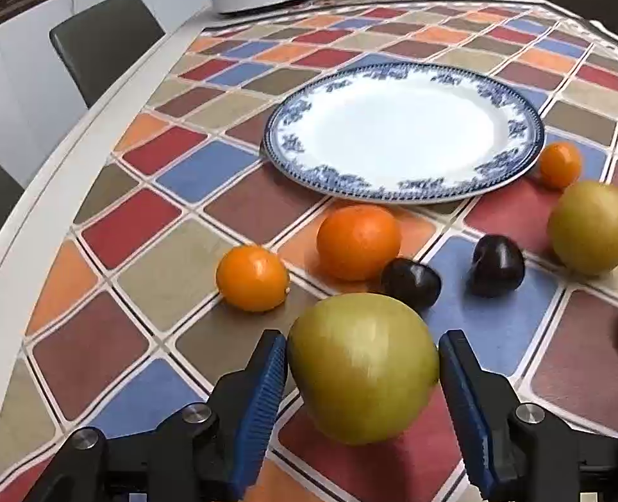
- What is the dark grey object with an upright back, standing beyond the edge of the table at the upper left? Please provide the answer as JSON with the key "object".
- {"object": "chair"}
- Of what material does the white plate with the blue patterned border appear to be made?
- Glazed ceramic or porcelain
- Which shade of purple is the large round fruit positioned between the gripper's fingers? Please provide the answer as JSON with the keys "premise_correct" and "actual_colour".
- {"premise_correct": false, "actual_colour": "yellow-green"}
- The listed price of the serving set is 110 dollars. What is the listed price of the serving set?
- 110 dollars
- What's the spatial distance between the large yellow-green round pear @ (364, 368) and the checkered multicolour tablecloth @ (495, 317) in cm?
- 10.6 centimeters
